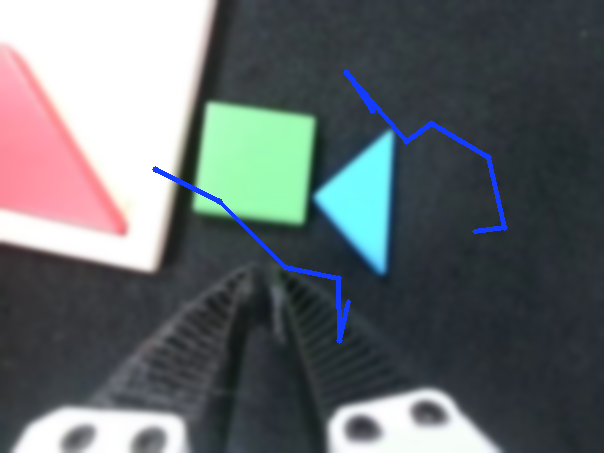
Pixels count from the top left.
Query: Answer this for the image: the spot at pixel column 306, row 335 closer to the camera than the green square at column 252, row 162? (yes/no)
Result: Yes
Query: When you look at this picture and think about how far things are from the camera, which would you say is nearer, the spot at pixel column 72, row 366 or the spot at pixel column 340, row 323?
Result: The spot at pixel column 340, row 323
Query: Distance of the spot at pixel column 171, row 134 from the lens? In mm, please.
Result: 144 mm
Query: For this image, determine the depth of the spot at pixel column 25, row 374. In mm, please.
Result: 142 mm
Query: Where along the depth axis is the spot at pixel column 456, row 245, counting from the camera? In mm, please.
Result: 154 mm
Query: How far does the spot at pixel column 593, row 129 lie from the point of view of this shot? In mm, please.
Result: 160 mm
